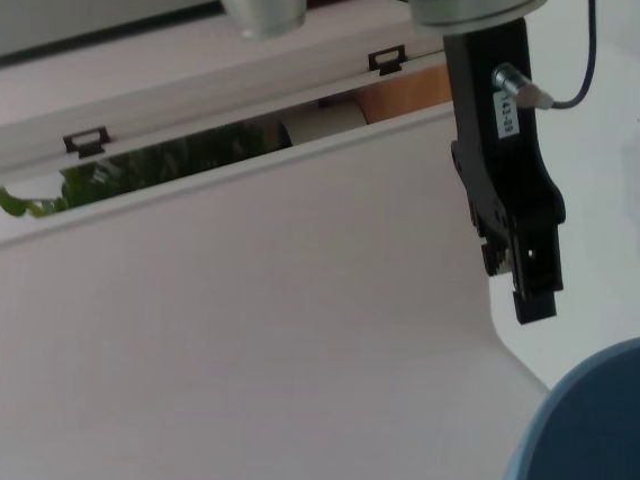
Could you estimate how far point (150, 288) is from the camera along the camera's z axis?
87.4 cm

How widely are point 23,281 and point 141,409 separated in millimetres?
329

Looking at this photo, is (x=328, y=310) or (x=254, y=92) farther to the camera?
(x=254, y=92)

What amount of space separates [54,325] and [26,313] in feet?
0.165

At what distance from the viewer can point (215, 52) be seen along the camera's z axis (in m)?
1.792

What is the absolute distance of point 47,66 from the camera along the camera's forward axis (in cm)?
183.5

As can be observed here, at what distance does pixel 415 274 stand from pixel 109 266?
40.5cm

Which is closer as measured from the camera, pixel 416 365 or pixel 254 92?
pixel 416 365

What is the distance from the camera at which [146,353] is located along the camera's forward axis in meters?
0.762

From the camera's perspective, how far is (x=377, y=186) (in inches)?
41.15

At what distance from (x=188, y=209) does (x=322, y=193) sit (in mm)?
202

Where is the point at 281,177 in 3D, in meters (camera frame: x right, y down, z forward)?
(-0.061, -0.100, 1.087)

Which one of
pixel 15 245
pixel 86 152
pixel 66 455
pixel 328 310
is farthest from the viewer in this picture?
pixel 86 152

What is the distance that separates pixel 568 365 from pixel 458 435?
11.3cm

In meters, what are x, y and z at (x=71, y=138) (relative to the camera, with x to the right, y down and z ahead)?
(-0.586, -0.239, 1.625)

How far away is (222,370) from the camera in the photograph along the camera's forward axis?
72.2 cm

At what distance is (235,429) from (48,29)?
153.0 centimetres

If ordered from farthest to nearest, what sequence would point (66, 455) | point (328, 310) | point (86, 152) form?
point (86, 152) → point (328, 310) → point (66, 455)

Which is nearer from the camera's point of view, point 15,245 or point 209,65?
point 15,245

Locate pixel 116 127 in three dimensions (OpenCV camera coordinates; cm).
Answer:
(-48.9, -27.0, 165.3)

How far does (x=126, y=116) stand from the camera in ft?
5.413

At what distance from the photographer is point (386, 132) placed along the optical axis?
1.194 meters

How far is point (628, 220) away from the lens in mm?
459
